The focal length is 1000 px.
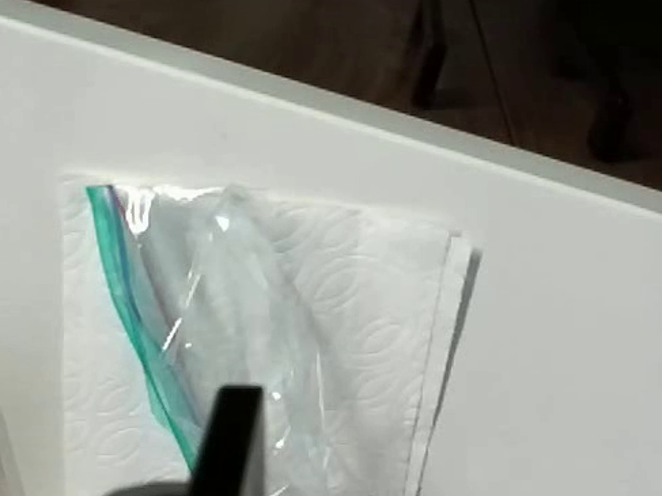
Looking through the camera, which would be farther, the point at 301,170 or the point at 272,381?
the point at 272,381

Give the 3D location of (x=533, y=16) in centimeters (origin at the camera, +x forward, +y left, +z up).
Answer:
(119.1, -23.8, 27.0)

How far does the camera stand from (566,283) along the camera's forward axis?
46.1 centimetres

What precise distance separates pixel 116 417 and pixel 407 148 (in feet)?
0.664

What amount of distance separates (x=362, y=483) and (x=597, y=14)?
89.8cm

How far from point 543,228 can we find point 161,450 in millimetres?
223

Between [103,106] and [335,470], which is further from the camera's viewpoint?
[335,470]

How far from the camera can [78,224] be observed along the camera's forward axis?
1.519ft

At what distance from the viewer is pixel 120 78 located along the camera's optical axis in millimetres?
436

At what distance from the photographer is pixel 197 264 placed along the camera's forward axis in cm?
46.5

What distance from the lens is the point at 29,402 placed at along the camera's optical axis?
50.6 centimetres

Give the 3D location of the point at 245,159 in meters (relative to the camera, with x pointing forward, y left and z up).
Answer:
(0.447, 0.038, 0.039)

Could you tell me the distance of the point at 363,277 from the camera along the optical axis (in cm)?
46.6

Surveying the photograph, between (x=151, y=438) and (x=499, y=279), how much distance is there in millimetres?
194

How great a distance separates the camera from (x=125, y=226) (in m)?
0.454

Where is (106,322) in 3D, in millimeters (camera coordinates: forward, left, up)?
(482, 109, -37)

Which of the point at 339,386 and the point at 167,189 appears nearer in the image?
the point at 167,189

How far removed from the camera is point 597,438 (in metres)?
0.492

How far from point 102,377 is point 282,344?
0.093 metres

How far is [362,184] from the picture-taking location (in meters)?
0.449

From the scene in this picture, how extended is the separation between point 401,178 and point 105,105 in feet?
0.438
